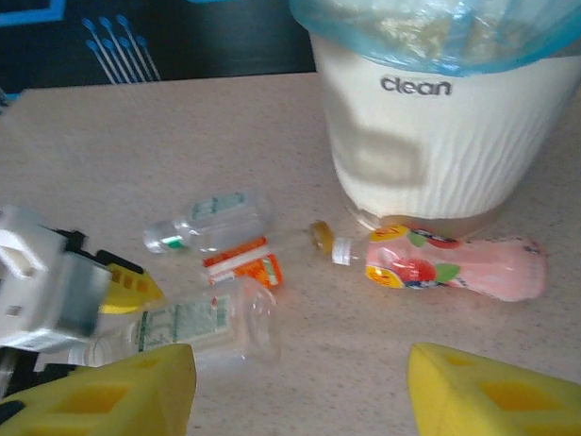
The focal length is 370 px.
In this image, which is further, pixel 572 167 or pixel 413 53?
pixel 572 167

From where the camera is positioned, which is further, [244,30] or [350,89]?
[244,30]

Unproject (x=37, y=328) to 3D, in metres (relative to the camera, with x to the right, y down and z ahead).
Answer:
(-0.118, 0.052, 0.171)

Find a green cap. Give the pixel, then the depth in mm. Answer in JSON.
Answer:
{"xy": [171, 243], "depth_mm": 477}

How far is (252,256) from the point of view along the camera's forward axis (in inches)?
16.04

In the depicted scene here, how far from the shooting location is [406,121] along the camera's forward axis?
0.972 feet

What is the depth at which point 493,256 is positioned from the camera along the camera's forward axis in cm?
35.2

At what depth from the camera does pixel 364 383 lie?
14.28 inches

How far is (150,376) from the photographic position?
2.82 inches

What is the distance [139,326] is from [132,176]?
0.401 m

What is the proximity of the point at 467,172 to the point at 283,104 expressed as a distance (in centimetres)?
40.1

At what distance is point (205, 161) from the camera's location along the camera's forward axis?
0.598 m

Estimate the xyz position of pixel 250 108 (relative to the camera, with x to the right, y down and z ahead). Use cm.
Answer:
(-7.2, -19.6, 66.4)

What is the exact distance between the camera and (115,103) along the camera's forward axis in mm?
748

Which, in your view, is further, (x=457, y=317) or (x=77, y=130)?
(x=77, y=130)

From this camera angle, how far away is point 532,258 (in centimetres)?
34.3

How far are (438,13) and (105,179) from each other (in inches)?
22.14

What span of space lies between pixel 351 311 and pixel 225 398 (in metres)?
0.161
